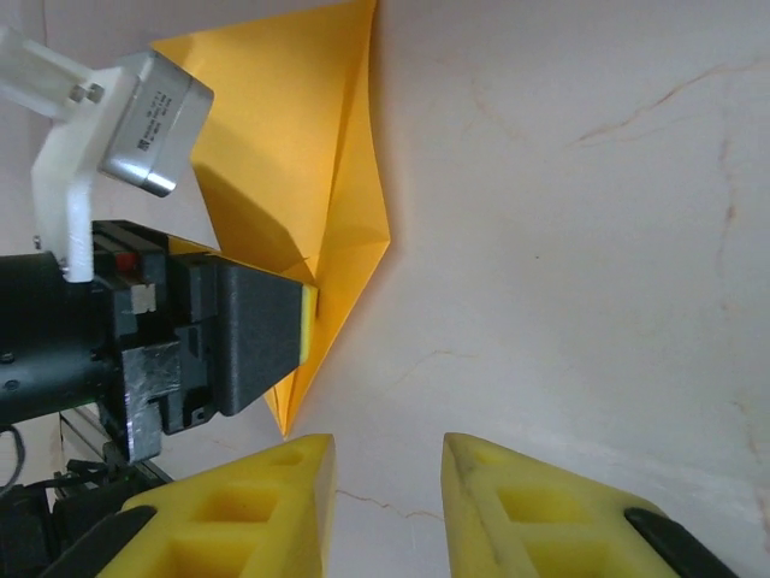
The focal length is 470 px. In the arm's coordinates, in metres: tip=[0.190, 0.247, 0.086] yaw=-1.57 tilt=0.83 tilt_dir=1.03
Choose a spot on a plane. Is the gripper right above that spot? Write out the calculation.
Plane: at (307, 158)
Where the gripper would land: (556, 382)
Offset right in the picture ≈ -0.113 m
Offset up in the picture ≈ 0.083 m
Picture right, in the arm's axes = (cos(yaw), sin(yaw)) = (cos(-1.57), sin(-1.57)) = (0.001, -1.000)
Picture up, in the arm's axes = (-sin(yaw), cos(yaw)) = (1.000, 0.001)
Move = offset right * picture right + offset up * picture up = -0.113 * (0.001, -1.000) + 0.083 * (1.000, 0.001) = (0.083, 0.113) m
Target = tip + move = (0.190, 0.247) + (0.083, 0.113) = (0.273, 0.360) m
Length of the move = sqrt(0.083^2 + 0.113^2) = 0.140 m
Lined up (within 0.02 m)? 0.140 >= 0.02, so no
